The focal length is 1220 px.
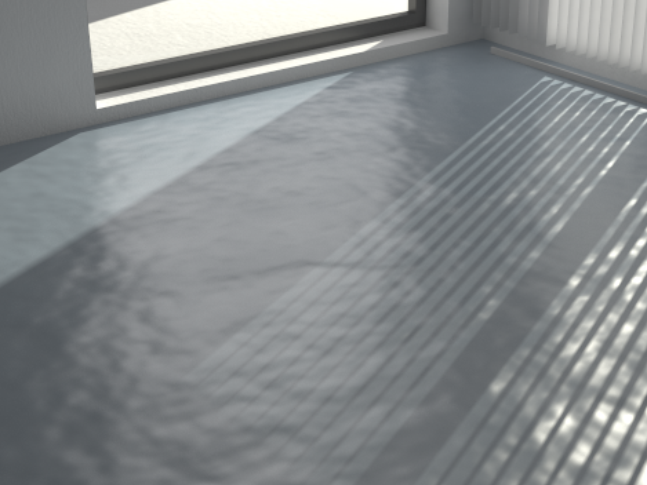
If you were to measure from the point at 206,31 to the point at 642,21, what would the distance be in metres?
3.01

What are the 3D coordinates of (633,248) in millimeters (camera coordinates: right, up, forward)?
(1579, -32, 6176)

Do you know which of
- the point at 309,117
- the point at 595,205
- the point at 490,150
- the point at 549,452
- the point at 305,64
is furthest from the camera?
the point at 305,64

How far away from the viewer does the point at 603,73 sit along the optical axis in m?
8.81

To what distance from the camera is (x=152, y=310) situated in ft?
18.5

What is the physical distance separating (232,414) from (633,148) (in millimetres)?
3702

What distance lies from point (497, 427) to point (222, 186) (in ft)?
9.19

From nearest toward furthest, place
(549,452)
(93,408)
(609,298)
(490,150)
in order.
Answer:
(549,452) → (93,408) → (609,298) → (490,150)

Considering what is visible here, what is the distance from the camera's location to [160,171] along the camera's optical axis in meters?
7.23

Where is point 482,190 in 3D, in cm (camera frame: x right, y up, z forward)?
(90, 29, 690)

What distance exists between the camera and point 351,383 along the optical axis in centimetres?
504

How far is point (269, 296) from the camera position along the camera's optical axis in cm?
576

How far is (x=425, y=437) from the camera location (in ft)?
15.3

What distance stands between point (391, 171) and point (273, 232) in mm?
1068

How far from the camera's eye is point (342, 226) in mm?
6476

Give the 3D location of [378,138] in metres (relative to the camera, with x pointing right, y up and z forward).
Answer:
(0.35, 0.65, 7.70)

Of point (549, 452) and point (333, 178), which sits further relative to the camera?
point (333, 178)

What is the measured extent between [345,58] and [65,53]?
7.26 feet

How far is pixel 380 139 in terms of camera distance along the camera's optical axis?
768 centimetres

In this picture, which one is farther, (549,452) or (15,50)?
(15,50)

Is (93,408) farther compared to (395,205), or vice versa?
(395,205)

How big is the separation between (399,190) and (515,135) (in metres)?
1.18

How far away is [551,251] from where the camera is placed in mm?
6163
